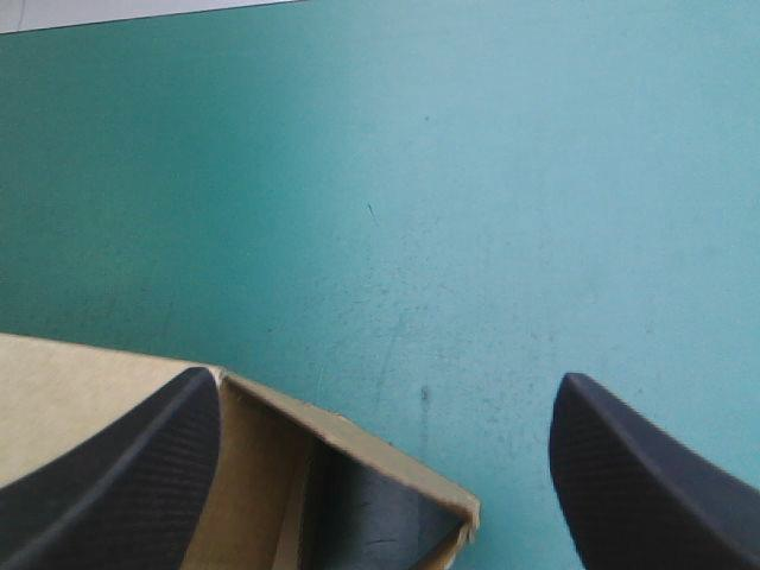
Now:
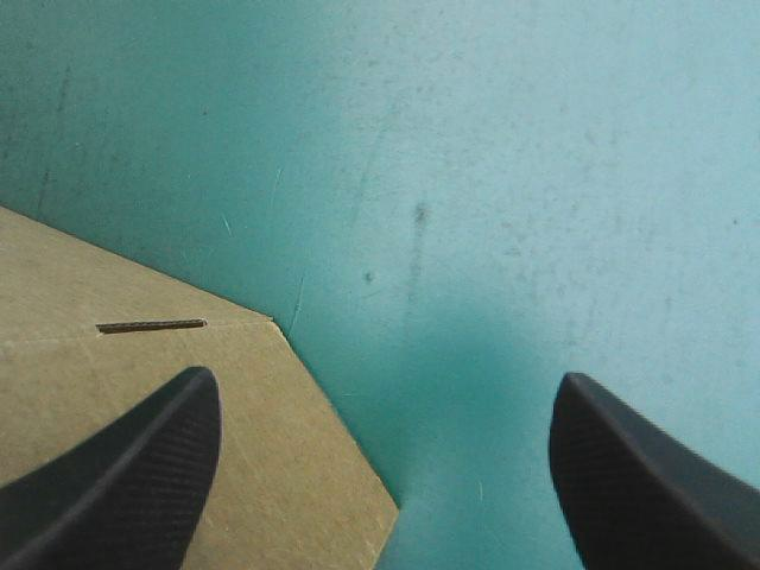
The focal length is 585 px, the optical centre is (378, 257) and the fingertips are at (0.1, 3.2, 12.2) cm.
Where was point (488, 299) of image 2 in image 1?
[478, 457]
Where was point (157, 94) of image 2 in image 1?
[235, 319]
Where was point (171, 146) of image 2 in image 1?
[245, 355]
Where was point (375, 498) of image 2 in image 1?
out of view
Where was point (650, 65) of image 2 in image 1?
[567, 287]
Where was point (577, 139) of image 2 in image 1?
[526, 338]
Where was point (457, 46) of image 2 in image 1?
[440, 279]
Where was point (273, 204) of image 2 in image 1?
[319, 393]
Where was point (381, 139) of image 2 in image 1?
[394, 342]
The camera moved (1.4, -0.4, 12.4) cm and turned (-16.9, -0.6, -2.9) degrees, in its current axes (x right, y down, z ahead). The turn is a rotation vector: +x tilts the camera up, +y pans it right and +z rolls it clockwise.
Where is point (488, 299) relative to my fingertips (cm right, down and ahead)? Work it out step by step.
In image 1: (478, 457)
Lens distortion: small, but the shift is too small to rely on once the turn is undone
Depth ≈ 26.4 cm
Right of the camera = (x − centre x) × depth ÷ focal length = (488 − 378) × 26.4 ÷ 585 = 5.0 cm
Down from the camera = (y − centre y) × depth ÷ focal length = (299 − 257) × 26.4 ÷ 585 = 1.9 cm
Offset = (right, down, depth) − fingertips = (5.0, 1.9, 26.4) − (0.1, 3.2, 12.2) = (4.9, -1.3, 14.2) cm
Is that point where the fingertips would close? no
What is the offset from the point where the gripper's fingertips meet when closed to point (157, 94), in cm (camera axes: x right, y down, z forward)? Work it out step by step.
In image 1: (235, 319)
Lens distortion: small
Corrected for the turn = (235, 319) rotated by (16.9, 0.6, 2.9) degrees = (241, 138)
Shift in x = 241 − 157 = 84 px
Pixels from centre = 241 − 378 = -137 px
Depth = (focal length × move right − pixels from centre × move ahead) ÷ shift = (585 × 1.4 − (-137) × 12.4) ÷ 84 = (819 − (-1698.8)) ÷ 84 = 2517.8 ÷ 84 = 30.0 cm
Right of the camera = (x − centre x) × depth ÷ focal length = (157 − 378) × 30.0 ÷ 585 = -11.3 cm
Down from the camera = (y − centre y) × depth ÷ focal length = (94 − 257) × 30.0 ÷ 585 = -8.4 cm
Offset = (right, down, depth) − fingertips = (-11.3, -8.4, 30.0) − (0.1, 3.2, 12.2) = (-11.4, -11.6, 17.8) cm
Is that point where the fingertips would close? no
